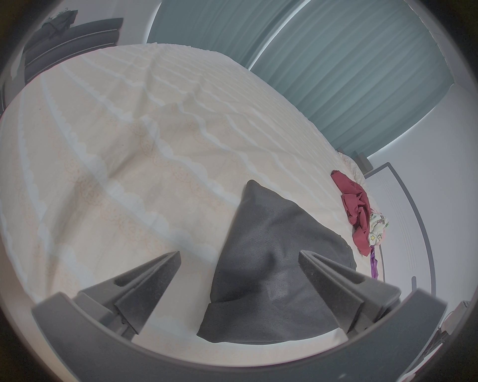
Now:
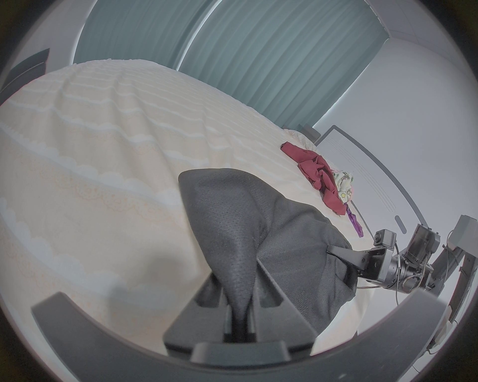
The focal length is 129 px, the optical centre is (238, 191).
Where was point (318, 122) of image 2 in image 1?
[374, 154]
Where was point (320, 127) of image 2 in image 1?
[374, 160]
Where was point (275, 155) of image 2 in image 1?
[325, 181]
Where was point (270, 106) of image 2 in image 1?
[330, 126]
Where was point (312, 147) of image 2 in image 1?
[361, 180]
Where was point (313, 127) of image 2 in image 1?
[367, 158]
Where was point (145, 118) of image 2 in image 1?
[233, 125]
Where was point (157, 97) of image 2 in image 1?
[239, 104]
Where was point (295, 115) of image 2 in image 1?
[353, 141]
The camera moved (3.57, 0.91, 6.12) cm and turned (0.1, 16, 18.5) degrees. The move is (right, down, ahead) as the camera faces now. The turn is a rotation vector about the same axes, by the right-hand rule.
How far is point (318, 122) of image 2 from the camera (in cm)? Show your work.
Match in image 1: (374, 154)
Lens distortion: too large to triangulate
Depth by eye ≈ 147.6 cm
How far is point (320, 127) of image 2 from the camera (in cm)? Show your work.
Match in image 1: (374, 160)
Lens distortion: too large to triangulate
Depth by eye ≈ 143.5 cm
